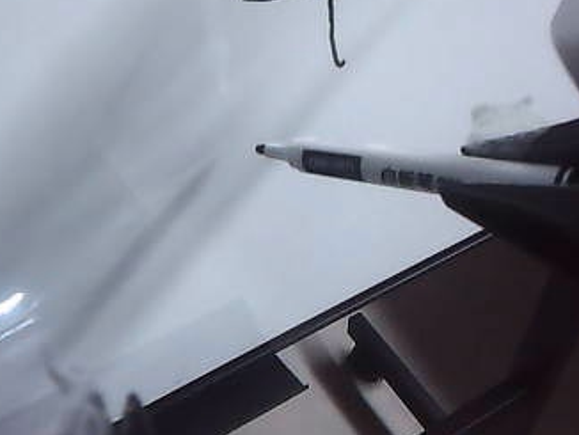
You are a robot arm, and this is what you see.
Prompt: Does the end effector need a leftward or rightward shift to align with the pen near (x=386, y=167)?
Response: Right.

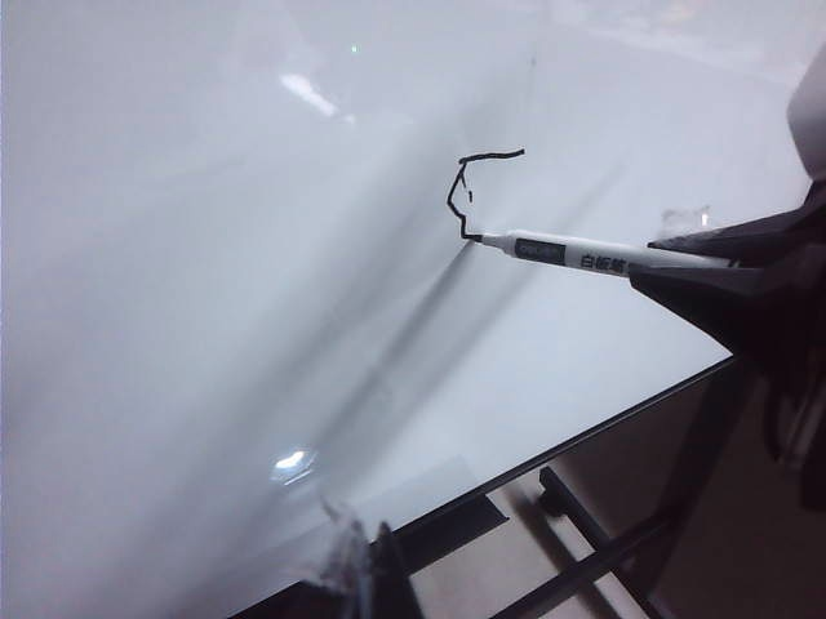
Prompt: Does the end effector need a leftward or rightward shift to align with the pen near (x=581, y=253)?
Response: Right.

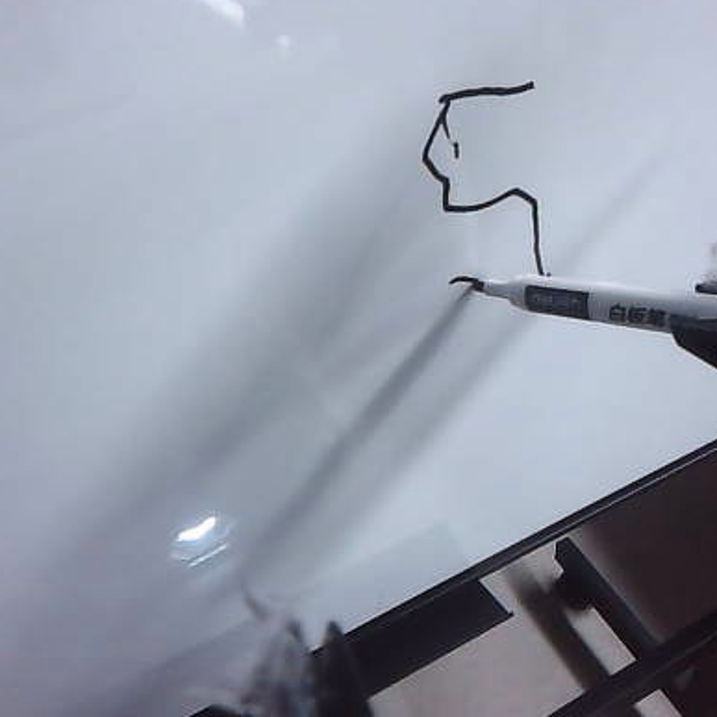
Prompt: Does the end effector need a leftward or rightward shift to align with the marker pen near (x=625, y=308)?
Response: Right.

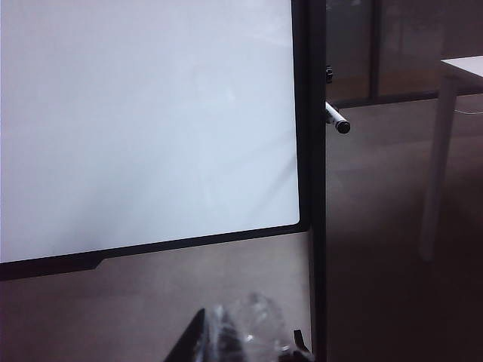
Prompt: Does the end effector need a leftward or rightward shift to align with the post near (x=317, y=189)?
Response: Right.

